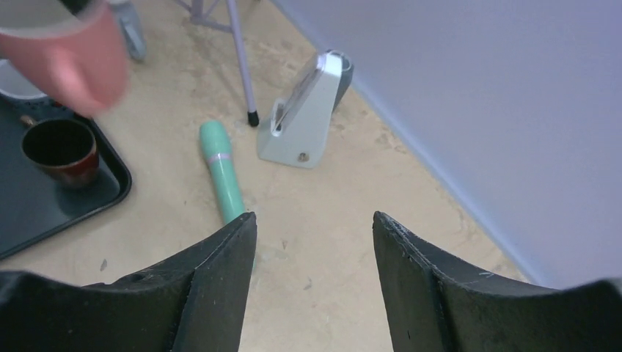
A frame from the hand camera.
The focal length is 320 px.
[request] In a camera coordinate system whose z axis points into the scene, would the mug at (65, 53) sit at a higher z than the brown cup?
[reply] No.
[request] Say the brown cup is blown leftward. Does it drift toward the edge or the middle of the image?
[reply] The edge.
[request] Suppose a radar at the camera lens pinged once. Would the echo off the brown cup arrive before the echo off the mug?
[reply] No.
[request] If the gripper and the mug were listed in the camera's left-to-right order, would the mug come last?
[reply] No.
